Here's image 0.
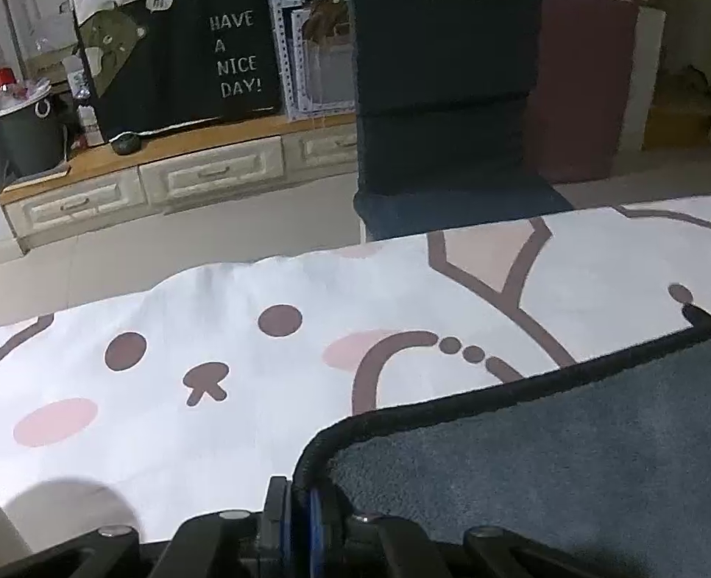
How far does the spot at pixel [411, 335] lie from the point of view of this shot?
The spot at pixel [411, 335] sits about 29.4 centimeters away.
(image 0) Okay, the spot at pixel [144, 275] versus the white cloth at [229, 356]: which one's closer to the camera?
The white cloth at [229, 356] sits closer.
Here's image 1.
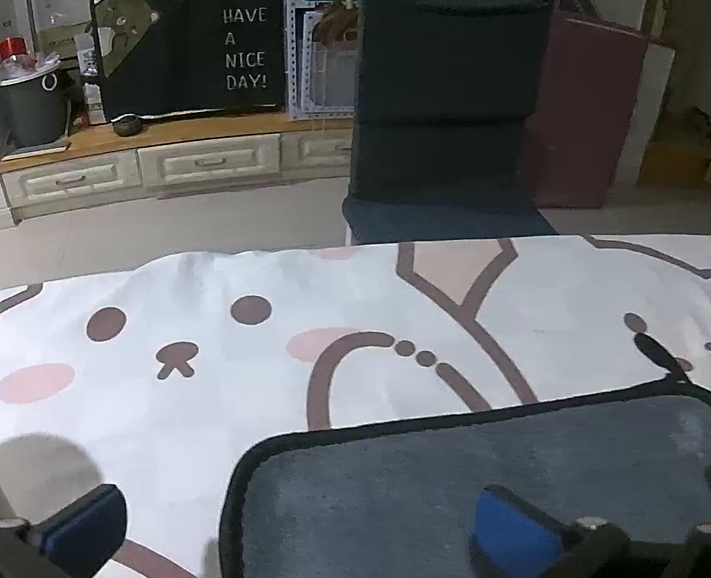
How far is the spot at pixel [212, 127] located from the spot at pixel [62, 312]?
About 161.2 centimeters.
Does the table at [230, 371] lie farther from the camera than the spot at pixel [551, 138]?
no
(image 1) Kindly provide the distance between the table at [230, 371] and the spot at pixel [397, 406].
Close to 9.1 centimeters.
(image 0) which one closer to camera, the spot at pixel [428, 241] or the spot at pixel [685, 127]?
The spot at pixel [428, 241] is closer to the camera.
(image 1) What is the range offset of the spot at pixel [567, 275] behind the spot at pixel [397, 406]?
It's 10.5 centimeters farther away.
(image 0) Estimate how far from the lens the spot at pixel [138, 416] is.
25.4 centimeters, roughly.
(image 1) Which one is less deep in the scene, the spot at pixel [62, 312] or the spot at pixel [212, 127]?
I'd say the spot at pixel [62, 312].
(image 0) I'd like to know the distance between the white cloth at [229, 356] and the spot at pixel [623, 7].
Close to 192.2 centimeters.
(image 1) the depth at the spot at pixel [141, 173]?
Approximately 177.2 centimeters.
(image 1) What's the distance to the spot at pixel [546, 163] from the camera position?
Depth: 185.8 centimeters.
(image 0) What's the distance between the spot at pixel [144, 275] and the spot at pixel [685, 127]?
That's roughly 245.1 centimeters.
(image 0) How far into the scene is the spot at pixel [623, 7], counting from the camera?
156.0 centimeters.
